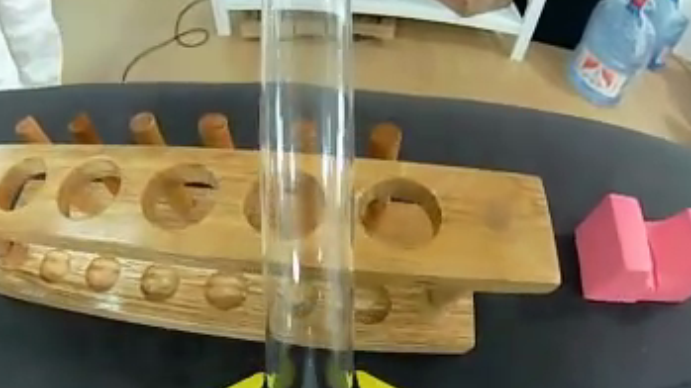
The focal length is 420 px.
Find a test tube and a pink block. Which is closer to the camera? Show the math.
Test tube: pixel (305, 20), depth ≈ 9.0 cm
Pink block: pixel (614, 254), depth ≈ 16.1 cm
Compare the depths: 9.0 < 16.1
Closer to the camera: test tube
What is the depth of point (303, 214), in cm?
9.2
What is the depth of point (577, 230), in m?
0.197
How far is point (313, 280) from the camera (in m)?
0.092
